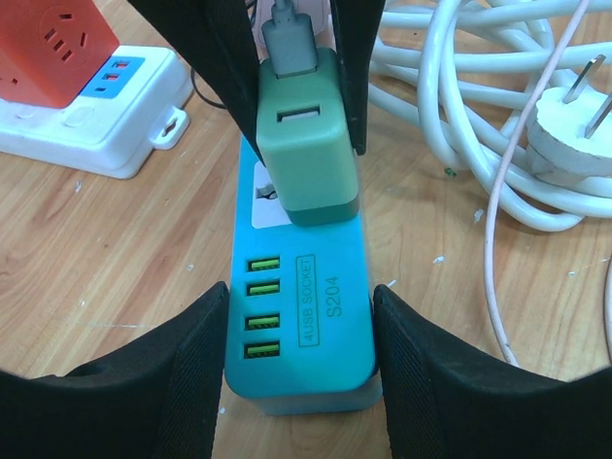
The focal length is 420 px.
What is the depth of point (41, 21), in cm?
21.1
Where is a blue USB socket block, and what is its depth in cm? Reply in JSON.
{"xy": [303, 321], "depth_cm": 13.2}
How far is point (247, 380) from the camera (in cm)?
12.7
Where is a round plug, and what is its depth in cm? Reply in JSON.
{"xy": [589, 131], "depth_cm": 12.4}
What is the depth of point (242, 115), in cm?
12.2
